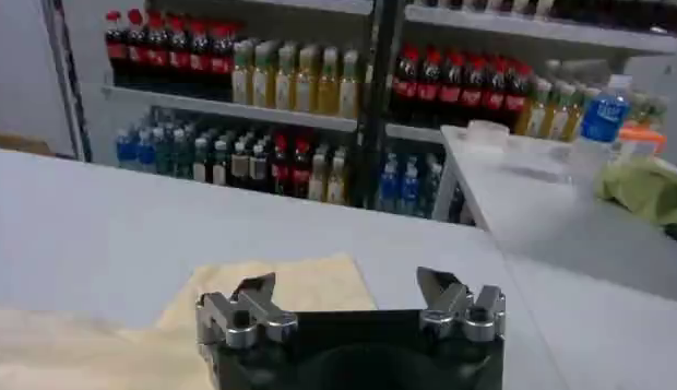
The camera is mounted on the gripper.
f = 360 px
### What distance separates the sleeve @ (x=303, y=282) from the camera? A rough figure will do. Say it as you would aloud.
three hundred fifty-two millimetres

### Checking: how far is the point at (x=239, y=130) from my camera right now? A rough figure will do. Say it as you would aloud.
one thousand four hundred seventy-six millimetres

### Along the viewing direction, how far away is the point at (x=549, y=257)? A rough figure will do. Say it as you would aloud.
four hundred fifty-one millimetres

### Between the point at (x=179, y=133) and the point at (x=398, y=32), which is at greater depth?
the point at (x=179, y=133)

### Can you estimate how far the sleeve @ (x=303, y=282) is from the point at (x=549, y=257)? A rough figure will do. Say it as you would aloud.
three hundred seventeen millimetres

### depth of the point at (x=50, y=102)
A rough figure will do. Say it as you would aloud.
one thousand nine hundred seventy-two millimetres

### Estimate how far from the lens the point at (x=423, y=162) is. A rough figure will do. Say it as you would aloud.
one thousand three hundred sixty-two millimetres

